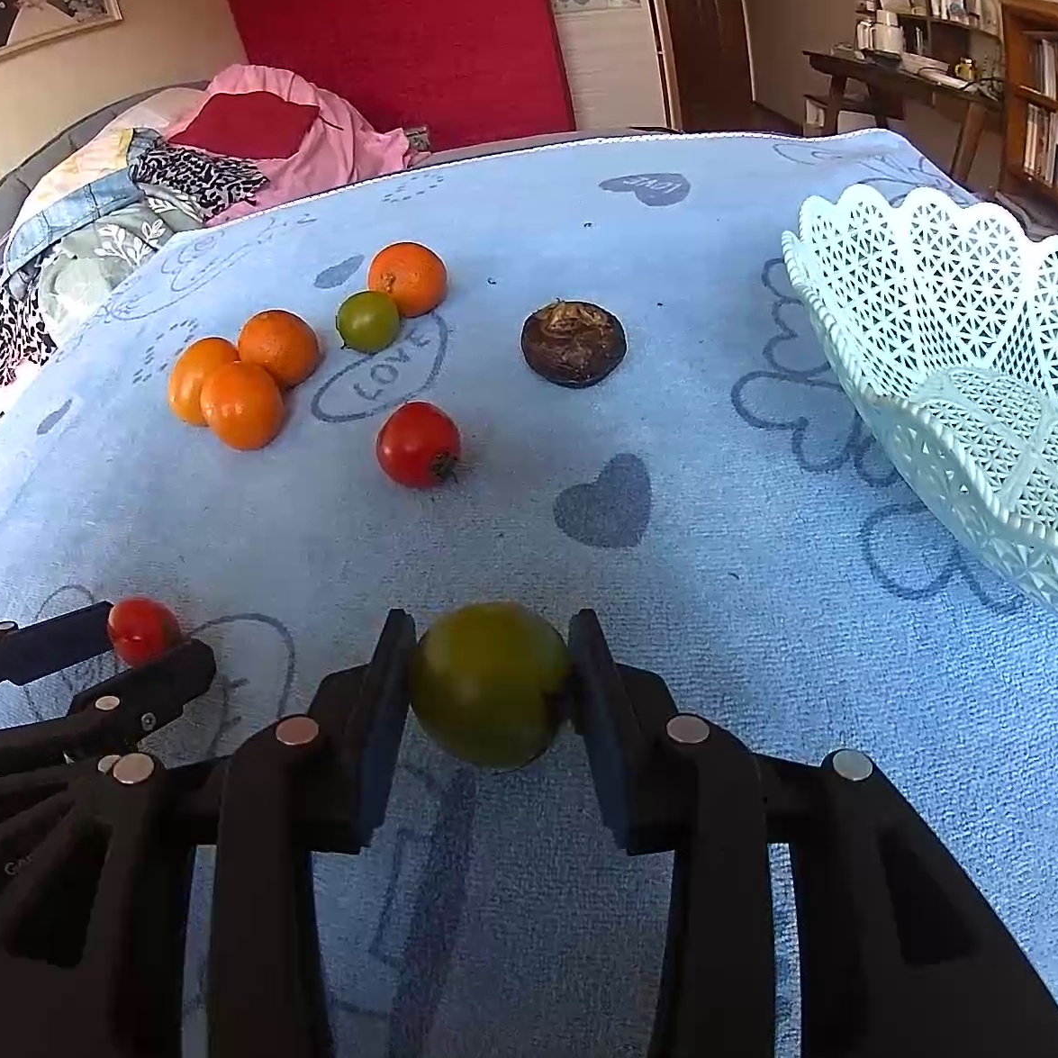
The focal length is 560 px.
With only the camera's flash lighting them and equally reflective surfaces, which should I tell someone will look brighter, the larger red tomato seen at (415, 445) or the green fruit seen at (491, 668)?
the green fruit

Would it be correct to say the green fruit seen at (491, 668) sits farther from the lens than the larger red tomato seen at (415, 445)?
no

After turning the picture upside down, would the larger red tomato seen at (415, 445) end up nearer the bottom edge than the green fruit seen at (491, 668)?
yes

